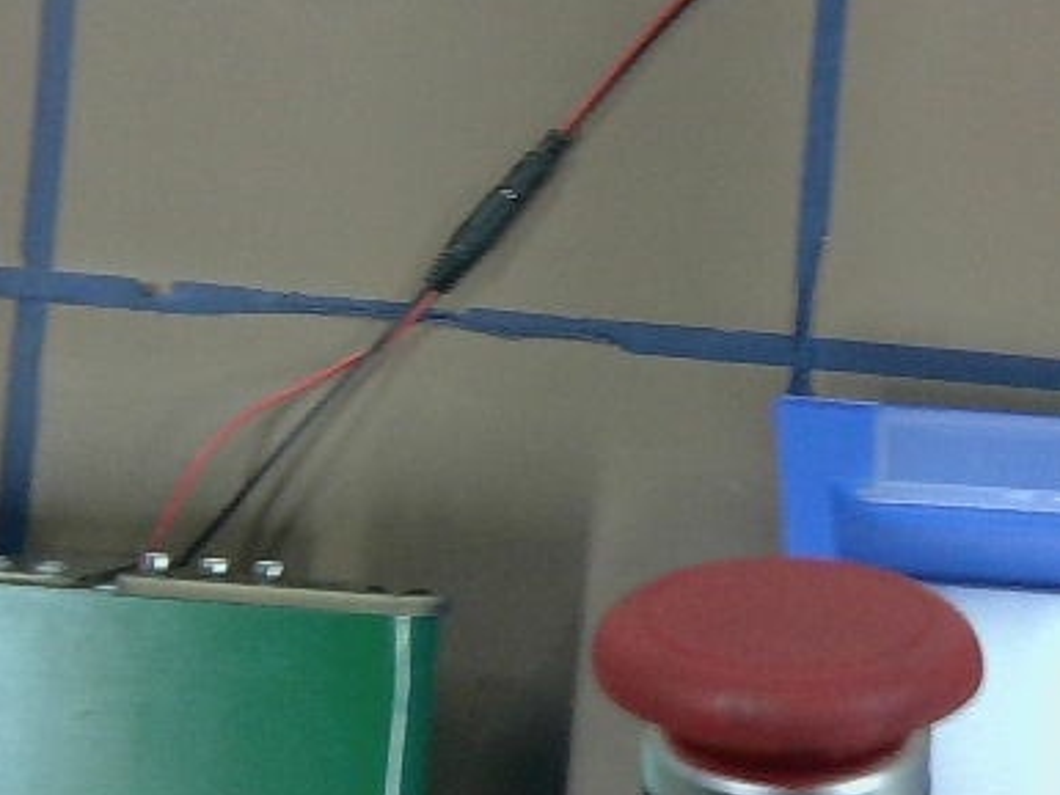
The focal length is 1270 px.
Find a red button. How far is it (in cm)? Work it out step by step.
Pixel: (783, 669)
Endpoints: (596, 669), (981, 669)
Apparent size = 981 - 596 = 385 px
Physical size: about 4.1 cm
Distance = focal length * physical size / apparent size = 1270 * 4.1 / 385 = 13.5 cm
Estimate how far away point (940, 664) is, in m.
0.131
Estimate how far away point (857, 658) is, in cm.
13.0
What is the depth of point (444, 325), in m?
0.394
